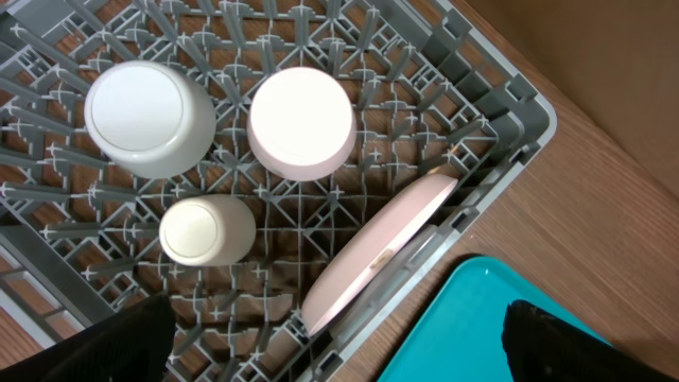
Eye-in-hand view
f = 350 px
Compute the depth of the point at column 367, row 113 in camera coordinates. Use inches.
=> 17.0 inches
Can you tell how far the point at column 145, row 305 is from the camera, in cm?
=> 8.4 centimeters
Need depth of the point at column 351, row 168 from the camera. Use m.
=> 0.420 meters
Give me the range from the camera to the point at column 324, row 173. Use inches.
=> 14.1 inches
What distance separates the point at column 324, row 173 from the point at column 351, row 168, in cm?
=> 6.9 centimeters
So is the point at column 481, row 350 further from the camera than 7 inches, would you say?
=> yes
